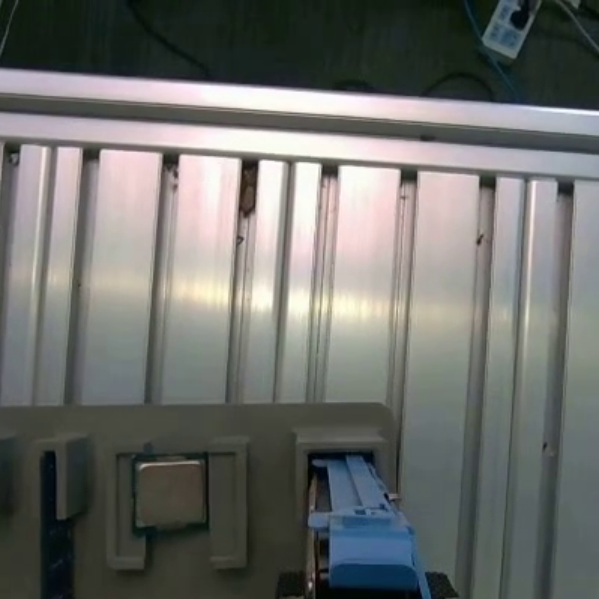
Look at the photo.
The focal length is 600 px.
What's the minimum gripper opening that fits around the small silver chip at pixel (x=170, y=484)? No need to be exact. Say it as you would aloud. Thirty-one millimetres
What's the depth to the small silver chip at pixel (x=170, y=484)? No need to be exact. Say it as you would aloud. Two hundred seventy-six millimetres
